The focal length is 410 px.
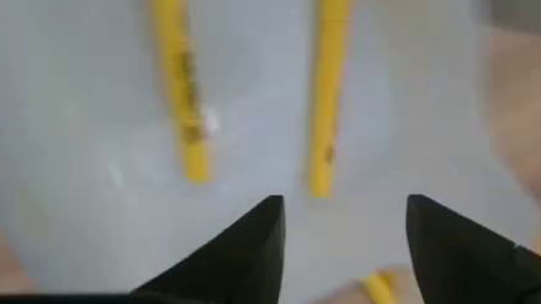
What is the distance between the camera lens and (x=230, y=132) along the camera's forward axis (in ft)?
0.54

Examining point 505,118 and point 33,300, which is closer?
point 33,300

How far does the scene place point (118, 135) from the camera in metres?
0.15

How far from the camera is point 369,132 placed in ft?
0.61

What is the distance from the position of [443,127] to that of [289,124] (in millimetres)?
89

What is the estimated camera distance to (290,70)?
0.540 ft

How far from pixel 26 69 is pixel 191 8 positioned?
56 mm

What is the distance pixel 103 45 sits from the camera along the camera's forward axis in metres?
0.14

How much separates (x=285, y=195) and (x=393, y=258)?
84mm

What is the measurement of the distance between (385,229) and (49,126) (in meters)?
0.16

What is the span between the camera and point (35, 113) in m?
0.14

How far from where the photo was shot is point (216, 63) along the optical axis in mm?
154

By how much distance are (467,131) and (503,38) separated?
0.05m

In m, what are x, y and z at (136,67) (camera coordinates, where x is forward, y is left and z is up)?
(0.146, 0.046, 0.029)

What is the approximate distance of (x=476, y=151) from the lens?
21.9cm

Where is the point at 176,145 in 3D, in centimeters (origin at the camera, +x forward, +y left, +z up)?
(16.0, 3.5, 0.3)

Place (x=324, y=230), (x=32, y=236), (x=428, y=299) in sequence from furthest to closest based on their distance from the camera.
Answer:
(x=324, y=230) > (x=32, y=236) > (x=428, y=299)

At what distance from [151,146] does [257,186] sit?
1.87 inches

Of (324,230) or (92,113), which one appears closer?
(92,113)

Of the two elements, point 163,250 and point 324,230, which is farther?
point 324,230

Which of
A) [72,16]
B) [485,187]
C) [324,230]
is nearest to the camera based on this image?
[72,16]

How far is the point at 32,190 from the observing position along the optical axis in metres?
0.15

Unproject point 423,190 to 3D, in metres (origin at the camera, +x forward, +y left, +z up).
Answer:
(0.215, -0.084, -0.021)
